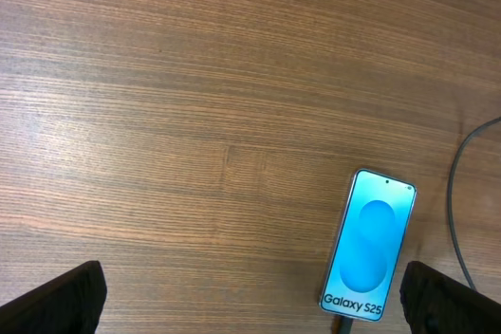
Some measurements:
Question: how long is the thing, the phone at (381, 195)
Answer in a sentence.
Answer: It comes to about 14.5 centimetres.

